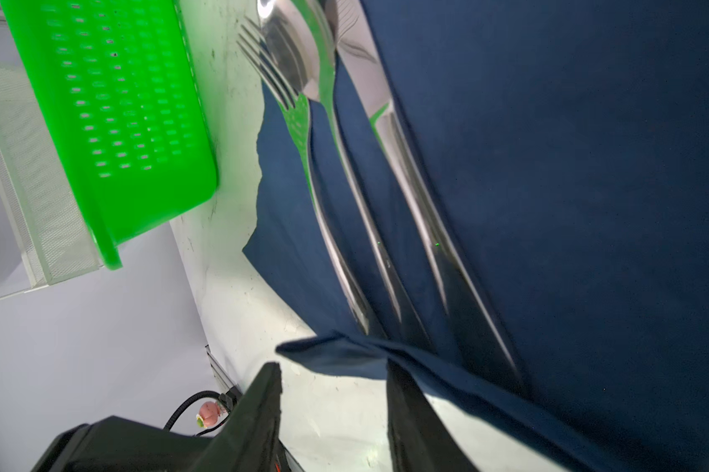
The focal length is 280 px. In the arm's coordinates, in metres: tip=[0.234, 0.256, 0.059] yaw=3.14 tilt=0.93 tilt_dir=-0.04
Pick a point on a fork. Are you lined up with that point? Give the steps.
Fork: pixel (294, 104)
Going straight down, the gripper lands at: (402, 318)
Gap right in the image ≈ -0.072 m
Gap up in the image ≈ 0.073 m
Image right, in the arm's axes = (cos(yaw), sin(yaw)) = (cos(3.14), sin(3.14)) = (-1.000, 0.002)
Image up, in the arm's axes = (-sin(yaw), cos(yaw)) = (-0.002, -1.000)
Move = gap right * image right + gap up * image up = -0.072 * (-1.000, 0.002) + 0.073 * (-0.002, -1.000) = (0.072, -0.073) m
Target = tip + move = (0.234, 0.256) + (0.072, -0.073) = (0.306, 0.183) m
Distance to move = sqrt(0.072^2 + (-0.073)^2) = 0.103 m
Lined up (within 0.02 m)? 0.103 >= 0.02, so no
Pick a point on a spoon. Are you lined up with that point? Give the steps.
Spoon: pixel (294, 22)
Going straight down, the gripper lands at: (402, 318)
Gap right in the image ≈ -0.052 m
Gap up in the image ≈ 0.102 m
Image right, in the arm's axes = (cos(yaw), sin(yaw)) = (cos(3.14), sin(3.14)) = (-1.000, 0.002)
Image up, in the arm's axes = (-sin(yaw), cos(yaw)) = (-0.002, -1.000)
Move = gap right * image right + gap up * image up = -0.052 * (-1.000, 0.002) + 0.102 * (-0.002, -1.000) = (0.052, -0.102) m
Target = tip + move = (0.234, 0.256) + (0.052, -0.102) = (0.286, 0.154) m
Distance to move = sqrt(0.052^2 + (-0.102)^2) = 0.114 m
Lined up (within 0.02 m)? 0.114 >= 0.02, so no
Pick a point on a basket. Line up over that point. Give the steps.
Basket: pixel (93, 24)
Going straight down, the gripper lands at: (402, 318)
Gap right in the image ≈ -0.212 m
Gap up in the image ≈ 0.114 m
Image right, in the arm's axes = (cos(yaw), sin(yaw)) = (cos(3.14), sin(3.14)) = (-1.000, 0.002)
Image up, in the arm's axes = (-sin(yaw), cos(yaw)) = (-0.002, -1.000)
Move = gap right * image right + gap up * image up = -0.212 * (-1.000, 0.002) + 0.114 * (-0.002, -1.000) = (0.212, -0.114) m
Target = tip + move = (0.234, 0.256) + (0.212, -0.114) = (0.446, 0.142) m
Distance to move = sqrt(0.212^2 + (-0.114)^2) = 0.241 m
Already lined up (within 0.02 m)? 0.241 >= 0.02, so no
